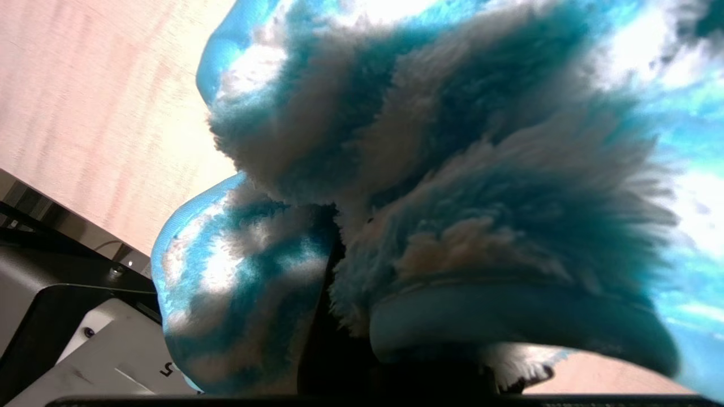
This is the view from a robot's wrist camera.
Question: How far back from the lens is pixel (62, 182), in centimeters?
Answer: It's about 14.7 centimeters away.

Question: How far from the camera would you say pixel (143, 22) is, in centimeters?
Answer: The camera is 13.6 centimeters from pixel (143, 22).

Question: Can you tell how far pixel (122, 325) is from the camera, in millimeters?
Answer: Looks like 260 millimeters.

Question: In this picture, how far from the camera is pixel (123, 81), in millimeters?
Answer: 140 millimeters.

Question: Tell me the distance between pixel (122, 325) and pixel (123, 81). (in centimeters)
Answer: roughly 19.8 centimeters

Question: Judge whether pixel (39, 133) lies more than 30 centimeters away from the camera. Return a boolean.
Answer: false

